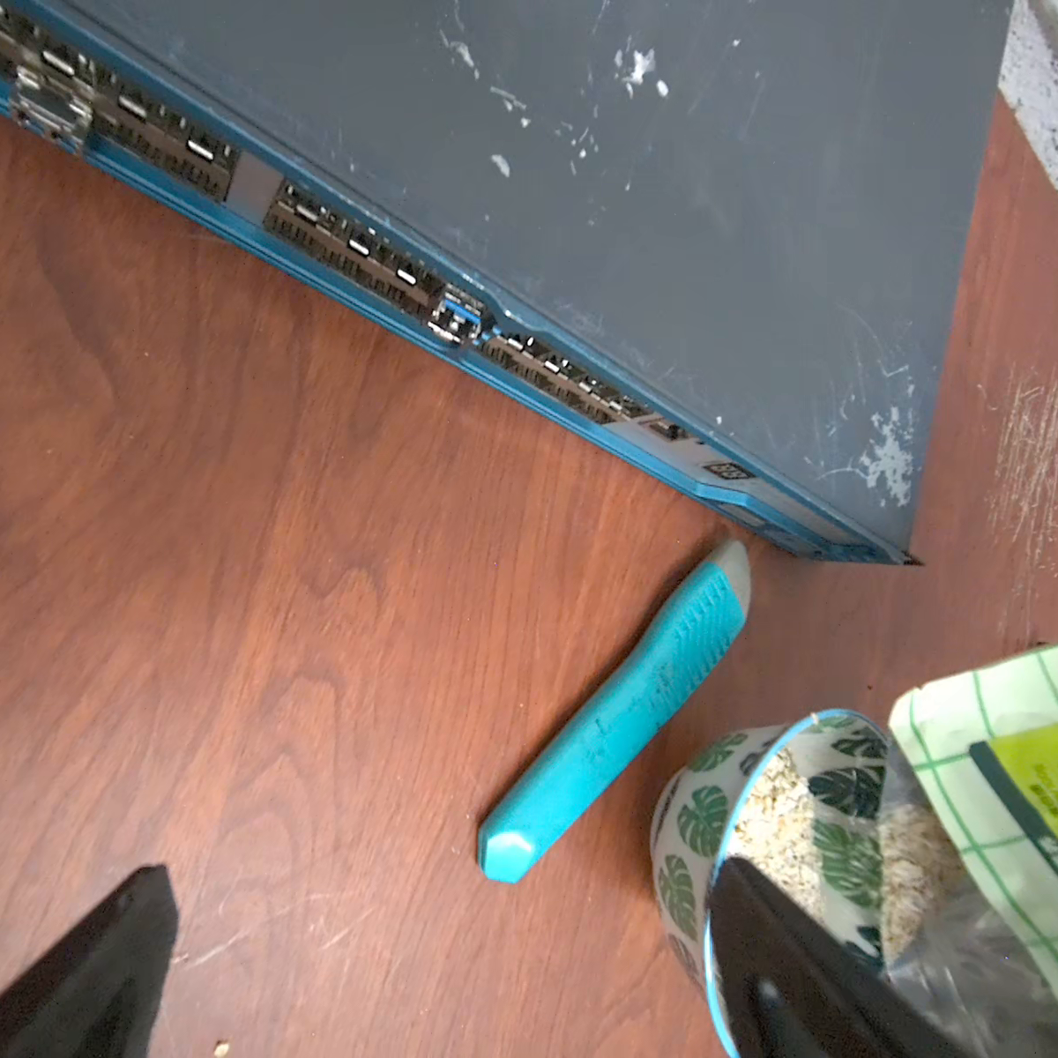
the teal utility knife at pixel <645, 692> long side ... 0.154 metres
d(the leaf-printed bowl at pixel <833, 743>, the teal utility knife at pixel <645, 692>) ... 0.081 metres
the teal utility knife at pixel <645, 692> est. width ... 0.027 metres
